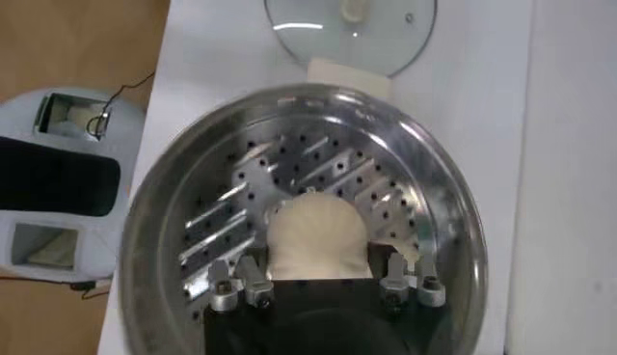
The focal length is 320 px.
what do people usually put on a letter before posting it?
A stamp
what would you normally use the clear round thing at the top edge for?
It's a lid for covering a pot or pan while cooking.
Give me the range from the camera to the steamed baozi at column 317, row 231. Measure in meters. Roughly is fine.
0.23 metres
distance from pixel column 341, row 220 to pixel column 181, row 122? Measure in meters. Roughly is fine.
0.34 metres
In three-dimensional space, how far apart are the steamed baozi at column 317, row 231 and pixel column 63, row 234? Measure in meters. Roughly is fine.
1.17 metres
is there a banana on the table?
No, no banana in view.
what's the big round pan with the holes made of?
It looks like shiny metal, probably stainless steel.
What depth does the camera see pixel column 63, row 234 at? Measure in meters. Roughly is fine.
1.05 metres
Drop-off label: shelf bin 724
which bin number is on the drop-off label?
Bin 724
